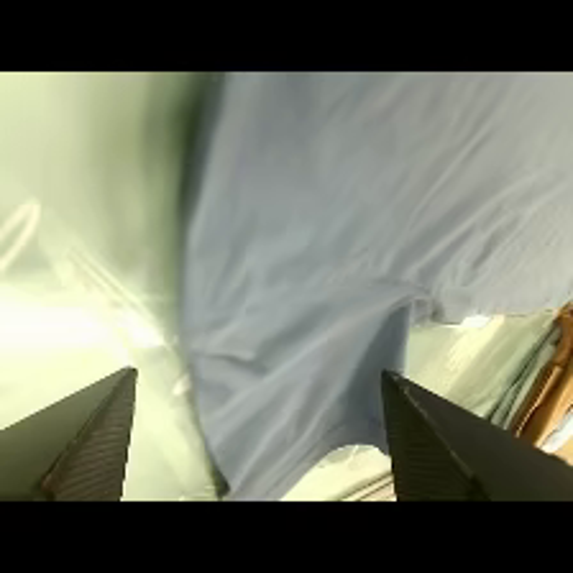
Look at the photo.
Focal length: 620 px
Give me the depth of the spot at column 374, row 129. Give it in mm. approximately 254 millimeters
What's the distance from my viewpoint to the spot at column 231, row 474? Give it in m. approximately 0.327 meters
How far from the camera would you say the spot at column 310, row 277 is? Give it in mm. approximately 281 millimeters
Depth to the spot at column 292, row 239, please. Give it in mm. approximately 253 millimeters
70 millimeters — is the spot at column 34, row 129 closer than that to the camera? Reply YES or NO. NO
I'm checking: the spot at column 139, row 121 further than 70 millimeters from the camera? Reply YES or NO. YES
